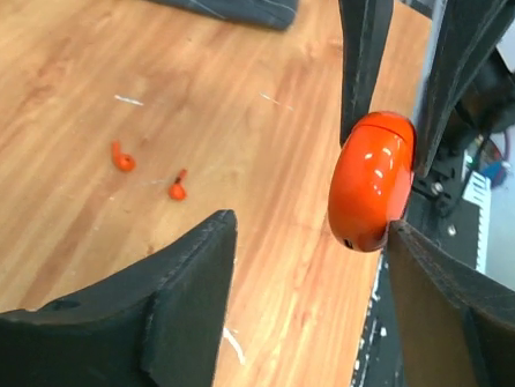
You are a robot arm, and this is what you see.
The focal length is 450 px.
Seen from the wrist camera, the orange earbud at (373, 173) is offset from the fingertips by 20 mm right.
